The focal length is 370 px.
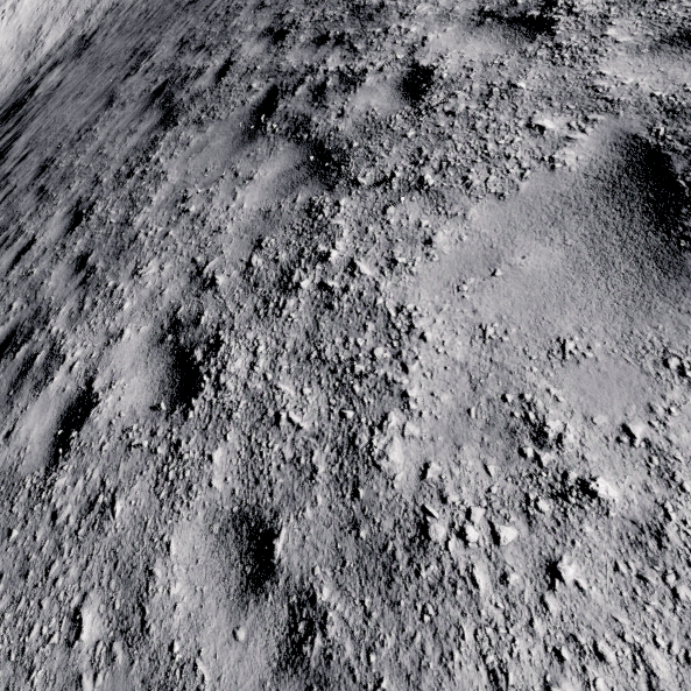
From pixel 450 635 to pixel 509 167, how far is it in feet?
8.60

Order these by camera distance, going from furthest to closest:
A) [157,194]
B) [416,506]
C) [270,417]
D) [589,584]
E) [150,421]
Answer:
[157,194], [150,421], [270,417], [416,506], [589,584]

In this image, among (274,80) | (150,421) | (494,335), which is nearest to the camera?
(494,335)

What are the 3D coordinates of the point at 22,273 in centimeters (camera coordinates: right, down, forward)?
(-422, -95, 494)

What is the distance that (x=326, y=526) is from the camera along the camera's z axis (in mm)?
1797

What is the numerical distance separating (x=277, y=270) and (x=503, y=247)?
1617 millimetres

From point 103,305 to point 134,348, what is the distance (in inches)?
35.8

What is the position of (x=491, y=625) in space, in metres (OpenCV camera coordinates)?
(0.55, 1.05, 1.40)

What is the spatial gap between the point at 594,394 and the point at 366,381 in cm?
109

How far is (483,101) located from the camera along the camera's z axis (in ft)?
9.54

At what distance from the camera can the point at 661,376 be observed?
5.18 feet

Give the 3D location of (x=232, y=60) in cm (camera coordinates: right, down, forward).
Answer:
(-184, -467, 606)

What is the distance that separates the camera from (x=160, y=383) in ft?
9.04

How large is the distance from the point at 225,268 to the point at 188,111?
13.3 ft

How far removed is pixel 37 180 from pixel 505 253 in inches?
367

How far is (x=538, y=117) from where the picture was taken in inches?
102

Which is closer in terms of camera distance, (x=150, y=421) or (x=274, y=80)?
(x=150, y=421)

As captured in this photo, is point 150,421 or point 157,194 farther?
point 157,194

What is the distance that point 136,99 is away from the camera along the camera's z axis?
7473 mm

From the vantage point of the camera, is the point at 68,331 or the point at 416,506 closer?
the point at 416,506

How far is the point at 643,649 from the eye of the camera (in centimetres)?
125

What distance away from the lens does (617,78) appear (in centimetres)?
249

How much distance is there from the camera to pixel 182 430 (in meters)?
2.45
